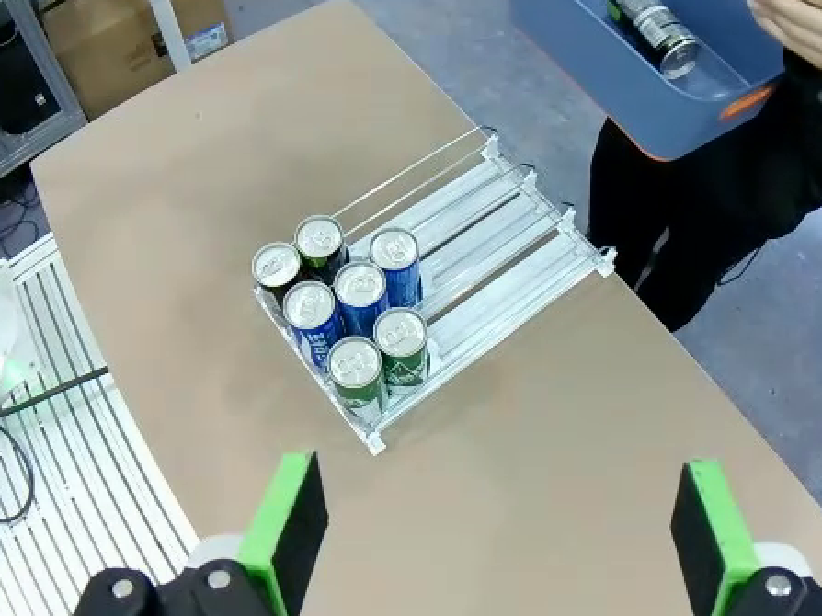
In the real world, how wide is the green can at (401,330)? [centimeters]
4.4
Estimate how far from the lens the green can at (401,330) is. [centimeters]
62.8
Camera-to-blue tub range? [centimeters]
59.8
How far from the camera would you say the dark can at (642,17) is? [centimeters]
63.2
